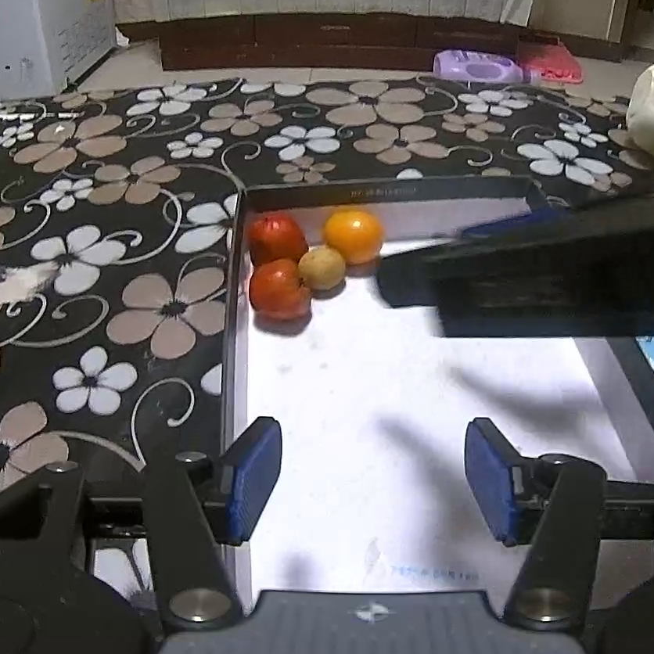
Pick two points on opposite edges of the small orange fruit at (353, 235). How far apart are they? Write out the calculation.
Physical size ≈ 2.8 cm
Edge pixels: (338, 252), (373, 214)
Size in pixels = √((373 − 338)² + (252 − 214)²) = 52 px
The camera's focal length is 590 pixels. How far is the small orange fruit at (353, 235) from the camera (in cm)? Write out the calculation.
Distance = focal length × physical size ÷ size in pixels = 590 × 2.8 ÷ 52 = 31.8 cm
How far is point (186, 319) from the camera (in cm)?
30.2
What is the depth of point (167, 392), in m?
0.27
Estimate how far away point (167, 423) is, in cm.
25.2
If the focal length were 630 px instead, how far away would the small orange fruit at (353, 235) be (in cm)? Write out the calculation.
Distance = focal length × physical size ÷ size in pixels = 630 × 2.8 ÷ 52 = 33.9 cm
